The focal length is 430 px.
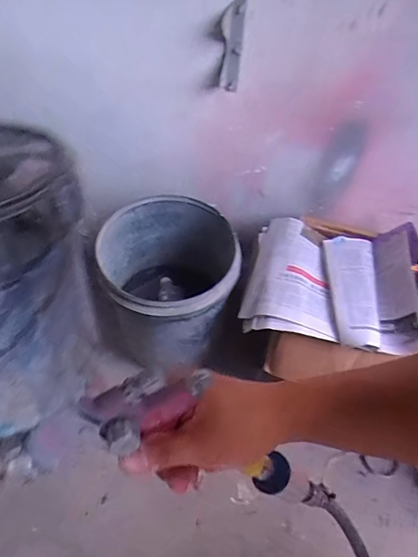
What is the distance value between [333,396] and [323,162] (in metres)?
0.752

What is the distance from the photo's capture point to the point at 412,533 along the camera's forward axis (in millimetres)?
938

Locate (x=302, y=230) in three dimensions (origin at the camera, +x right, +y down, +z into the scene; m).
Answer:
(0.222, -0.115, 1.035)

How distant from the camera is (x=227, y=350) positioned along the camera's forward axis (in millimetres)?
1207

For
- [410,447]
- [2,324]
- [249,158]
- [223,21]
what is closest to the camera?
[2,324]

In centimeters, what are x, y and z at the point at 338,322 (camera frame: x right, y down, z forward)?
(25.2, 8.5, 84.7)

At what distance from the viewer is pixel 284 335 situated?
0.853 meters

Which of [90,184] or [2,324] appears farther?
[90,184]

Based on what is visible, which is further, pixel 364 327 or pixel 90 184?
pixel 90 184

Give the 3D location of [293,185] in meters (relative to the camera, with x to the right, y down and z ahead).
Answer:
(0.201, -0.221, 1.038)

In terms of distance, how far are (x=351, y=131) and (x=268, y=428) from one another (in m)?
0.765

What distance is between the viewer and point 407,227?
37.36 inches

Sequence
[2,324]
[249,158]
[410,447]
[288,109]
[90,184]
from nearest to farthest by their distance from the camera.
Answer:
[2,324] → [410,447] → [288,109] → [249,158] → [90,184]

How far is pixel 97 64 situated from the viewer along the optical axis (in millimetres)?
961

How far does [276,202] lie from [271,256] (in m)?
0.188

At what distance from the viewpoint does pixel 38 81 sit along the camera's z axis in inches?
40.07

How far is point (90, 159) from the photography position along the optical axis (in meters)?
1.138

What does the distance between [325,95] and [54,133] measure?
0.681m

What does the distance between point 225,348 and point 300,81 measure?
692 millimetres

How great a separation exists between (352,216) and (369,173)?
4.54 inches

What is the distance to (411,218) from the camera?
1.021 metres

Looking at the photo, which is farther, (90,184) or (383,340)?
(90,184)

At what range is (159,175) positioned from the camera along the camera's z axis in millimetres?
1121
